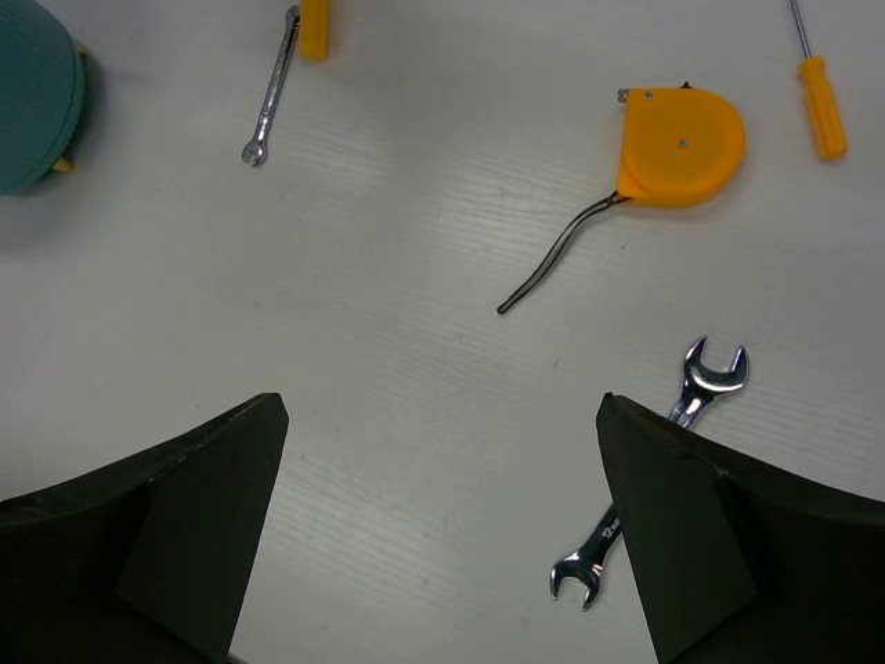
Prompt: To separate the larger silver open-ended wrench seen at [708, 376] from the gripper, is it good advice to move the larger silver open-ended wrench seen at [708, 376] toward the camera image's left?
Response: no

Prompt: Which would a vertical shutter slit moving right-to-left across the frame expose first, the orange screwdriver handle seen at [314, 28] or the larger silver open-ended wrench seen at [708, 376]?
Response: the larger silver open-ended wrench

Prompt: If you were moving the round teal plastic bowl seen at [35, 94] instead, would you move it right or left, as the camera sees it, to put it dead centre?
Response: right

